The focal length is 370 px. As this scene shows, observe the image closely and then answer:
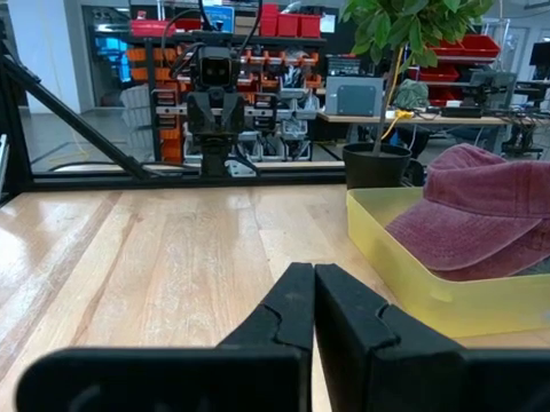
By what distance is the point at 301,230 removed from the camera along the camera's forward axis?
56.3cm

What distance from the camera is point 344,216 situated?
0.621 m

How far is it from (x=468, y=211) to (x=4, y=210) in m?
0.694

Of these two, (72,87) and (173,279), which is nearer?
(173,279)

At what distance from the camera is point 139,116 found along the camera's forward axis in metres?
2.735

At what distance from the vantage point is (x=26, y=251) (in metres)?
0.483

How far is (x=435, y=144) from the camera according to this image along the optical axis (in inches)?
153.20

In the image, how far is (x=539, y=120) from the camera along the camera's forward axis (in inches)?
105.36

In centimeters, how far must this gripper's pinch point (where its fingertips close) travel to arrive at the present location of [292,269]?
1.3

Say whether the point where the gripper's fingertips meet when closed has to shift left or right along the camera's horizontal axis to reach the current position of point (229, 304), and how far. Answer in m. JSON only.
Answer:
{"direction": "left", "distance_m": 0.058}

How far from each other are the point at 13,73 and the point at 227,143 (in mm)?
380

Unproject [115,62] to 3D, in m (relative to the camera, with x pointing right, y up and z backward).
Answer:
(-2.103, 1.891, -4.878)

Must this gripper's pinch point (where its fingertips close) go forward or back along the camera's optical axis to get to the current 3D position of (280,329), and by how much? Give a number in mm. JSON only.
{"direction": "back", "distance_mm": 44}

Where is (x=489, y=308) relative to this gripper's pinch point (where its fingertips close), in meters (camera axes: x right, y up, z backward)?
(0.185, -0.074, -0.226)

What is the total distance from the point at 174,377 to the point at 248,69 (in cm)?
241.8

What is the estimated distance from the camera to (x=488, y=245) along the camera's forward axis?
0.370 meters

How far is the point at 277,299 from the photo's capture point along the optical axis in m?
0.077

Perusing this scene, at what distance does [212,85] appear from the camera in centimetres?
55.4

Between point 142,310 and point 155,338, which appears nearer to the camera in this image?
point 155,338

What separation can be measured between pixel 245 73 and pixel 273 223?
6.297ft

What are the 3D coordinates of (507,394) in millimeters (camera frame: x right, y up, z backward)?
(23, -19, -36)

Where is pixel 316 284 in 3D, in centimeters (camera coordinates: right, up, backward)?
(1.0, -1.9, -8.8)

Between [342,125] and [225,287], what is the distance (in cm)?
263.6

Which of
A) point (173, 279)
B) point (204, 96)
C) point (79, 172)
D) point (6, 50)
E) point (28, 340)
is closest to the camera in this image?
point (28, 340)

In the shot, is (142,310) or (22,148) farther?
(22,148)

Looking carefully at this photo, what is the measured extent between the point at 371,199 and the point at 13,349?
0.453m

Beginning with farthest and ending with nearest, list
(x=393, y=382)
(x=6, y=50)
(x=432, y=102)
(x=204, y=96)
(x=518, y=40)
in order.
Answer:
(x=518, y=40), (x=432, y=102), (x=6, y=50), (x=204, y=96), (x=393, y=382)
